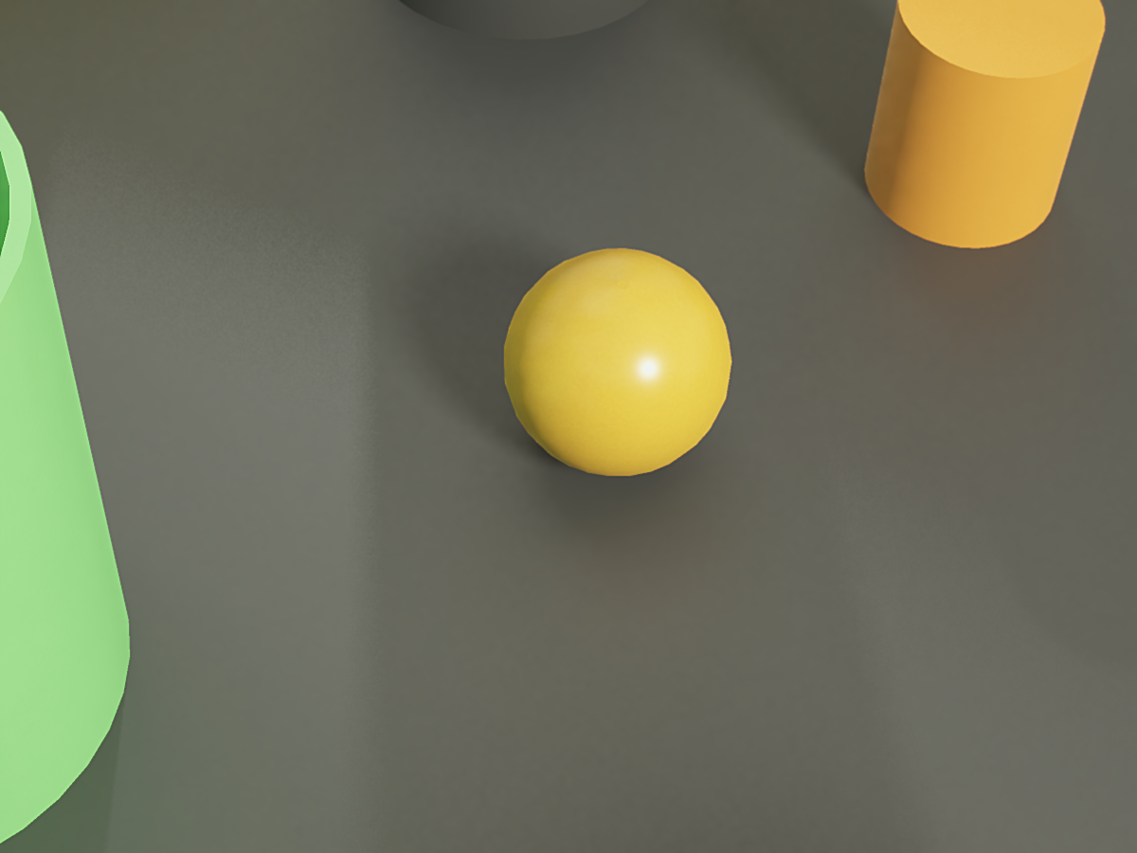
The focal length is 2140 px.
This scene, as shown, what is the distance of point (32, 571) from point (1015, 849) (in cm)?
17.0

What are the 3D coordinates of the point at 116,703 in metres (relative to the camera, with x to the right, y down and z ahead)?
(-0.079, 0.049, 0.375)

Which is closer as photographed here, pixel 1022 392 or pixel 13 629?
pixel 13 629

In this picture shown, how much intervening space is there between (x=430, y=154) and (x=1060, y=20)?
136mm

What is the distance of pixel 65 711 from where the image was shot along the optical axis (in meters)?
0.35

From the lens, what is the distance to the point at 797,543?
404 millimetres

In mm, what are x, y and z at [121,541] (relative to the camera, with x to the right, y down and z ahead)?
(-83, 22, 399)

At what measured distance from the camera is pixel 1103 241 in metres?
0.46

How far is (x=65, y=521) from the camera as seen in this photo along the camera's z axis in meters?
0.33

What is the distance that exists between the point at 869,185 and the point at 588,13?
0.08 meters

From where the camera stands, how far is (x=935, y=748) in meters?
0.38

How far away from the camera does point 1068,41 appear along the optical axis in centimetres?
42.5

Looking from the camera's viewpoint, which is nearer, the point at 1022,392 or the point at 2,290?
the point at 2,290

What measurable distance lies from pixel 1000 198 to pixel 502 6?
0.401ft

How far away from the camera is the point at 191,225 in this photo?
1.480 feet

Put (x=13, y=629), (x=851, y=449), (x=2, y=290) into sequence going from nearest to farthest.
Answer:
1. (x=2, y=290)
2. (x=13, y=629)
3. (x=851, y=449)

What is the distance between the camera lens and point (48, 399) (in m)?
0.31
